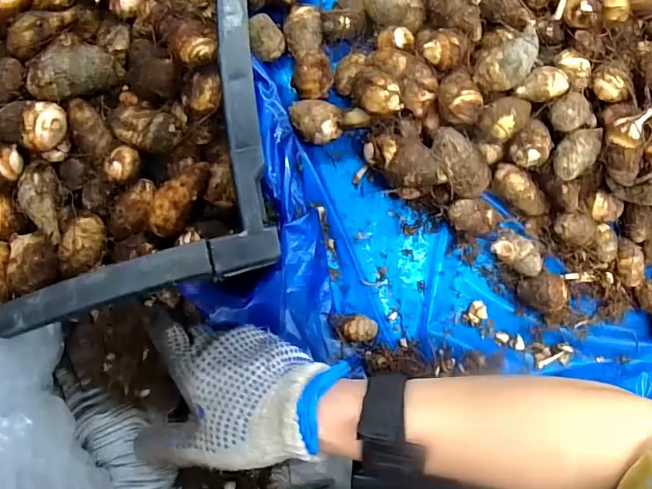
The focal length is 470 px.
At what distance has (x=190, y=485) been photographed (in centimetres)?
34.1

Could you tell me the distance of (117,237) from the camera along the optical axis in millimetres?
387

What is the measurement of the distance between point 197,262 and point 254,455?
0.122 meters

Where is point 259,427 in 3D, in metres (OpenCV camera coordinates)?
(-0.043, 0.102, 0.257)

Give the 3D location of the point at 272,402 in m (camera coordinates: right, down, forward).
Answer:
(-0.034, 0.089, 0.262)

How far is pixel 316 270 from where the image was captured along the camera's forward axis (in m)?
0.416

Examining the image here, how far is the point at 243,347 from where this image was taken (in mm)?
293

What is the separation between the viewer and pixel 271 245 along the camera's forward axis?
0.218m

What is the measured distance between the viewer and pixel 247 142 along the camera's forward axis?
0.713 feet

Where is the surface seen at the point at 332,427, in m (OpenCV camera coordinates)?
(0.000, 0.099, 0.246)

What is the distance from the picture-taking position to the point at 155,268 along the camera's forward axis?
0.691 ft

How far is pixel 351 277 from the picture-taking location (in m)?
0.429

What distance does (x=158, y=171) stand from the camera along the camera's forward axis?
15.64 inches
